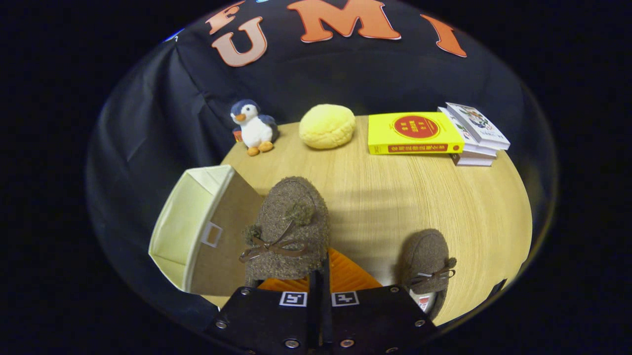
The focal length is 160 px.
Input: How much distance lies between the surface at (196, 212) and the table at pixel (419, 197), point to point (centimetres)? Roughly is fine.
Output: 53 centimetres
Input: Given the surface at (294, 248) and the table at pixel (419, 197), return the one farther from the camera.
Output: the table at pixel (419, 197)
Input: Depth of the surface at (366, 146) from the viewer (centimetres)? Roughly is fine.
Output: 43 centimetres
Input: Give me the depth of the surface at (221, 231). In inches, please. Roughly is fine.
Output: 8 inches
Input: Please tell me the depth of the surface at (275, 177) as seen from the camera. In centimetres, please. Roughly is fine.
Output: 45 centimetres
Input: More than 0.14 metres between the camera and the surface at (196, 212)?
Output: yes
